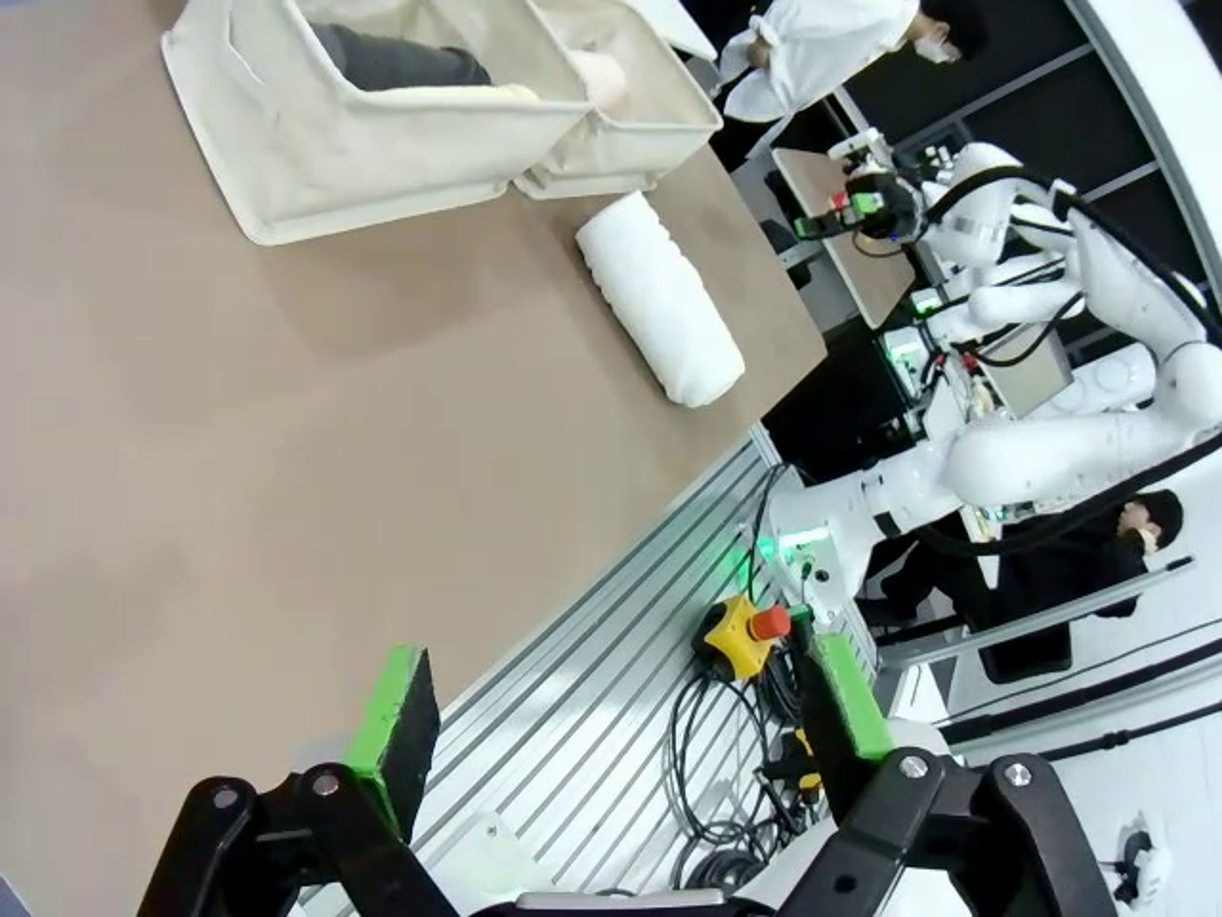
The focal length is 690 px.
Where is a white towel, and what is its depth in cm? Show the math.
Location: (659, 297)
Edges: (603, 211), (721, 394)
Size in the image = sqrt((721 - 603)**2 + (394 - 211)**2) = 218 px
Real size ~ 20.5 cm
Depth = focal length * real size / size in the image = 690 * 20.5 / 218 = 64.9 cm
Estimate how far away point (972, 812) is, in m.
0.09
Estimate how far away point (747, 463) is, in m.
1.06
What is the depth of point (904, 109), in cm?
379.3
